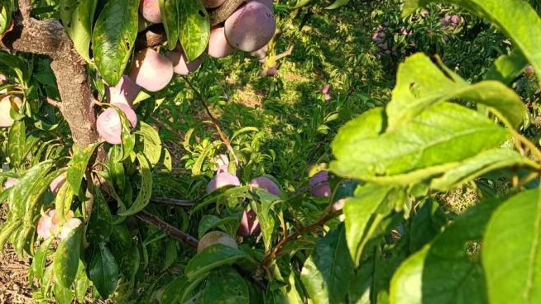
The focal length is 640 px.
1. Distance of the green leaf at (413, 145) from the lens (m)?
around 0.289 m
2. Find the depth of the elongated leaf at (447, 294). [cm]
around 28.0 cm
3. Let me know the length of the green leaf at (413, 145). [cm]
around 8.1 cm
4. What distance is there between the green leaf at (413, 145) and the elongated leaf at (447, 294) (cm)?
around 6.6 cm
